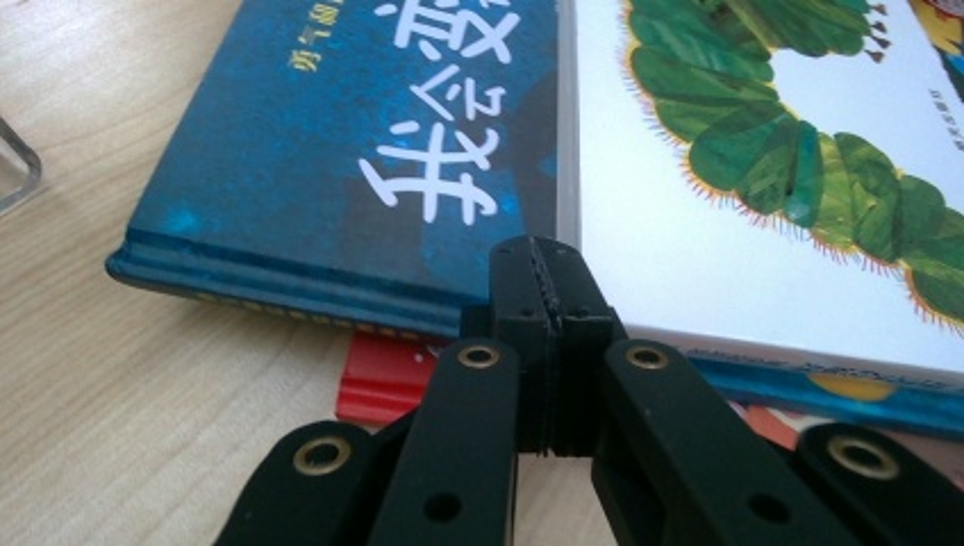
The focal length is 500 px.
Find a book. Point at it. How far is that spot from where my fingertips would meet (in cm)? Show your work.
Where the fingertips would meet: pixel (526, 281), depth ≈ 11.2 cm
Book: pixel (355, 164), depth ≈ 12.0 cm
Forward = object depth − fingertip depth = 12.0 − 11.2 = 0.8 cm
Right of the fingertips ≈ -4.1 cm
Down from the fingertips ≈ -2.8 cm
Total distance = √(forward² + right² + down²) = √(0.8² + (-4.1)² + (-2.8)²) = 5.0 cm
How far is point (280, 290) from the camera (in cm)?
10.6
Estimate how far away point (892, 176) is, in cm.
13.5
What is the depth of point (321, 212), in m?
0.113
